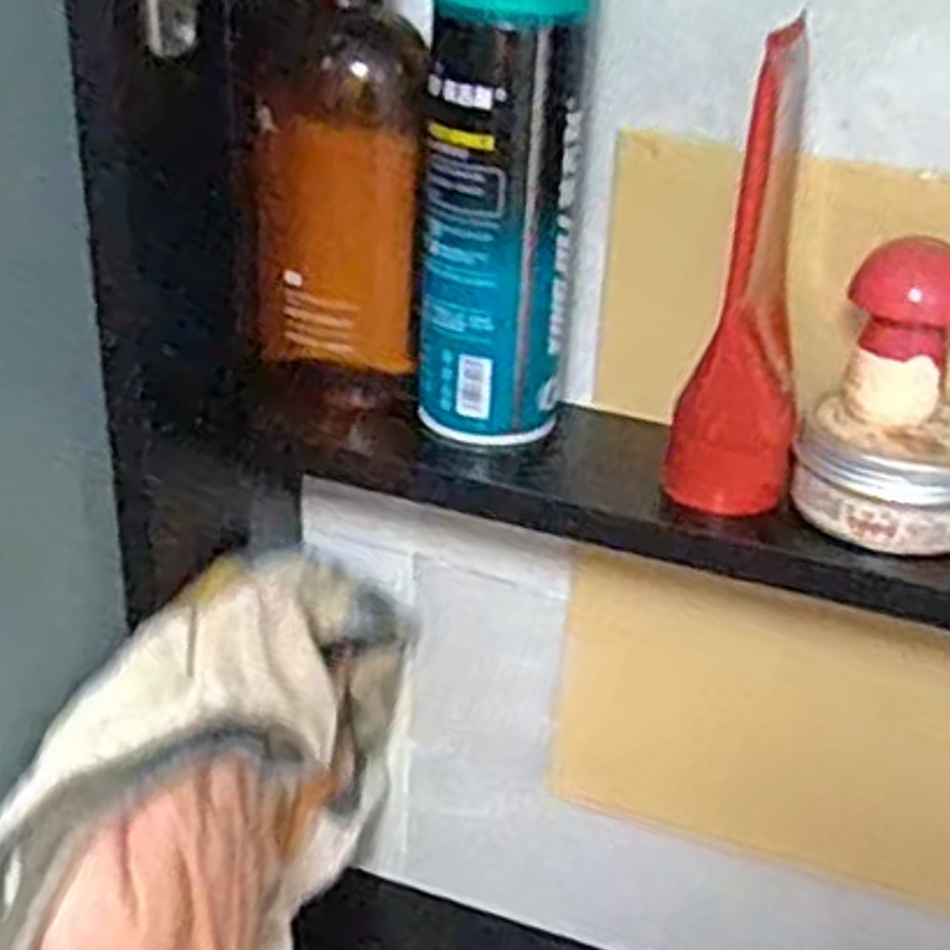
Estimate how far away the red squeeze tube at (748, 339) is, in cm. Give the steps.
Endpoints: (804, 18), (712, 517)
Real span ≈ 16.4 cm
Span in the image = √((804 − 712)² + (517 − 18)²) = 507 px
Focal length ≈ 1340 px
Distance = focal length × real span ÷ span in the image = 1340 × 16.4 ÷ 507 = 43.3 cm
